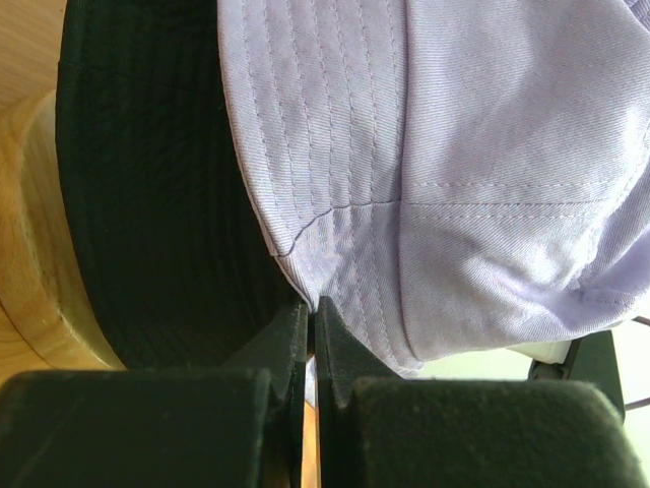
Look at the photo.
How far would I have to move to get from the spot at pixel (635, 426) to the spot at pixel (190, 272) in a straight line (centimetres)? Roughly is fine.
around 91 cm
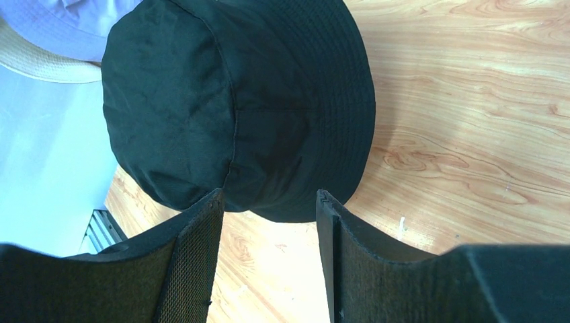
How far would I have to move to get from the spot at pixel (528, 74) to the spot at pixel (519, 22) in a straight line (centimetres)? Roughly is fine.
around 5 cm
